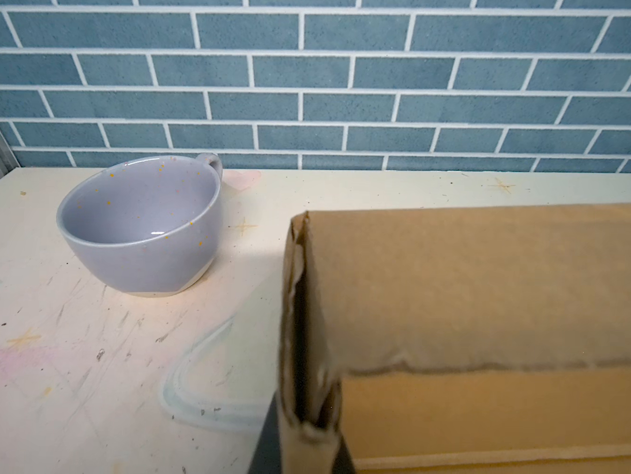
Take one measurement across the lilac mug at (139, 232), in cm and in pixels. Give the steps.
True size ≈ 12.1 cm
Edges: (139, 159), (139, 294)
Size in pixels = 294 − 159 = 135 px
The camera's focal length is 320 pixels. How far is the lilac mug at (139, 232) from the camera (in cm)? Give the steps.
Distance from the camera = focal length × true size ÷ size in pixels = 320 × 12.1 ÷ 135 = 28.7 cm
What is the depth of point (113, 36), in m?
0.381
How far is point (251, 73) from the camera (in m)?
0.405
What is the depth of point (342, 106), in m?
0.426
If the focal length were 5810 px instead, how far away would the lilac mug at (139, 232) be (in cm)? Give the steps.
Distance from the camera = focal length × true size ÷ size in pixels = 5810 × 12.1 ÷ 135 = 520.7 cm
